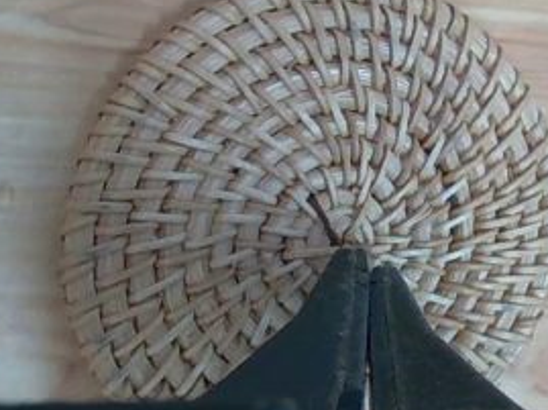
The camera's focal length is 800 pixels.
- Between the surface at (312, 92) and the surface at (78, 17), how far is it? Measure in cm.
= 4.2
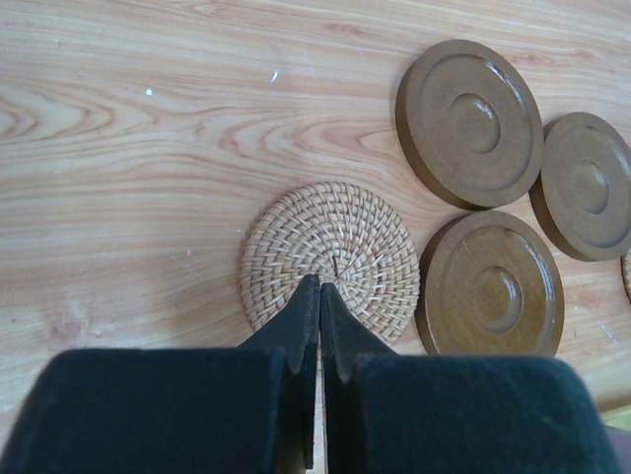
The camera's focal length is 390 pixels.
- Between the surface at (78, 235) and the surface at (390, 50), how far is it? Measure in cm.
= 20.0
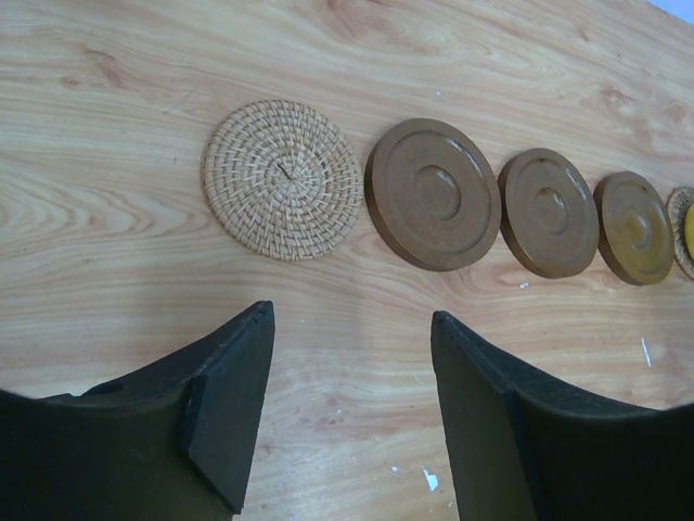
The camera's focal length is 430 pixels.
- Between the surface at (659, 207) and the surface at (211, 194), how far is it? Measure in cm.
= 42.3
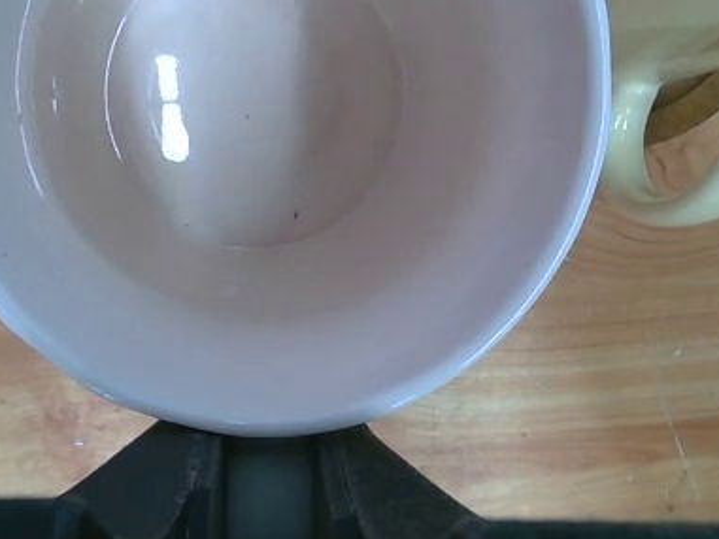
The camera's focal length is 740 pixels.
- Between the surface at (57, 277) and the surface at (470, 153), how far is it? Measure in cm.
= 6.5
